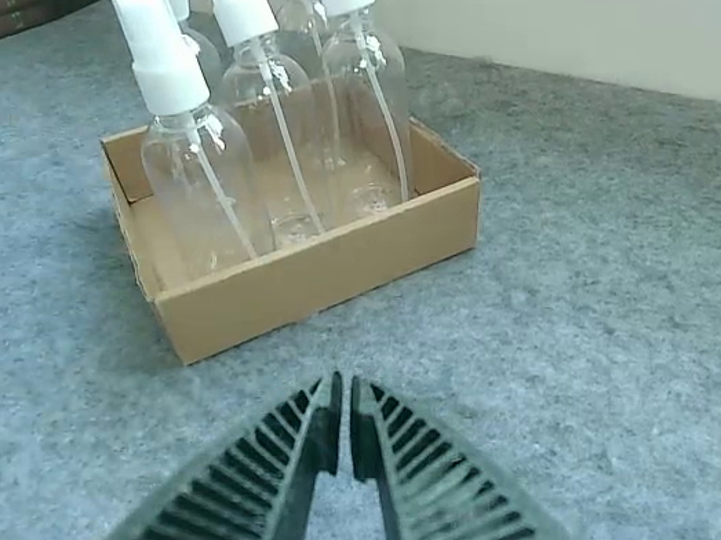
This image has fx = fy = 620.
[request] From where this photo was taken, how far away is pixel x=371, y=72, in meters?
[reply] 0.281 m.
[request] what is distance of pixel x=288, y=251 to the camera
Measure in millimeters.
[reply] Estimated at 258 mm.
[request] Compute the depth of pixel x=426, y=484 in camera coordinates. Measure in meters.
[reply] Approximately 0.093 m.
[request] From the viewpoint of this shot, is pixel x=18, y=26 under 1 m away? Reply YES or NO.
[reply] YES
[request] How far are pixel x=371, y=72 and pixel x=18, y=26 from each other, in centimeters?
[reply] It comes to 52.5 cm.
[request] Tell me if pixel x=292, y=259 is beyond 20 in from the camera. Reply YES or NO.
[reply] NO
